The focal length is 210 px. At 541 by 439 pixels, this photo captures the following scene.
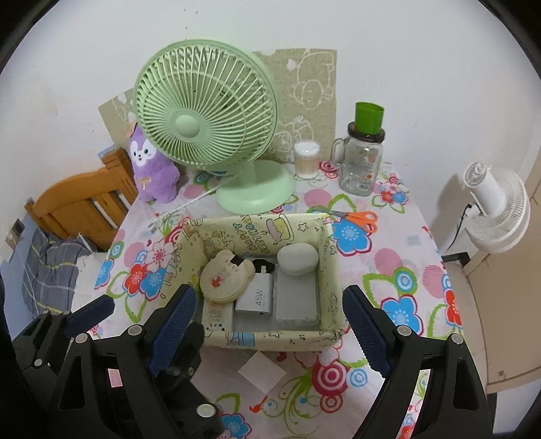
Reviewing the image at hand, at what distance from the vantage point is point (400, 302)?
257 millimetres

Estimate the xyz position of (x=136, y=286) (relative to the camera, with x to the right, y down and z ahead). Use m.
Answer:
(-0.251, 0.105, 0.328)

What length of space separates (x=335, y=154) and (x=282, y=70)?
0.213 metres

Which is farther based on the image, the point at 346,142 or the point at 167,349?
the point at 346,142

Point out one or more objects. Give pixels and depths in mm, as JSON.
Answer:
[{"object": "grey flat block", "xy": [296, 299], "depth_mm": 250}, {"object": "white oval case", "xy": [297, 258], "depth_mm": 269}, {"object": "white paper square", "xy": [261, 373], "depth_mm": 208}, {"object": "round beige bear-shaped case", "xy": [224, 279], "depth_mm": 277}, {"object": "yellow cartoon-printed box", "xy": [270, 338], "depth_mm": 169}]

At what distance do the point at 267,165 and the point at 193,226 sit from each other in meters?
0.258

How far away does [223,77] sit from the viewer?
176 millimetres

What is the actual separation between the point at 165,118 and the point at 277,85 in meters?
0.264

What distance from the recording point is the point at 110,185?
0.504m

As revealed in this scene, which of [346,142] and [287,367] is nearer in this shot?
[287,367]

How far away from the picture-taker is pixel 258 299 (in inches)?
10.35

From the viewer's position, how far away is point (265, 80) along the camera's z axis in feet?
0.622

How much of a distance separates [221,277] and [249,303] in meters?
0.052

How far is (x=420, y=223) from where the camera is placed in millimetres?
339

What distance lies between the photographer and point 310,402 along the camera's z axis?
192 mm

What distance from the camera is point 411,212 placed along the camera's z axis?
360 mm

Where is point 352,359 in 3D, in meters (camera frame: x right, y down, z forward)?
(0.110, 0.169, 0.220)

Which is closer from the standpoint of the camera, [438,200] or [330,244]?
[330,244]
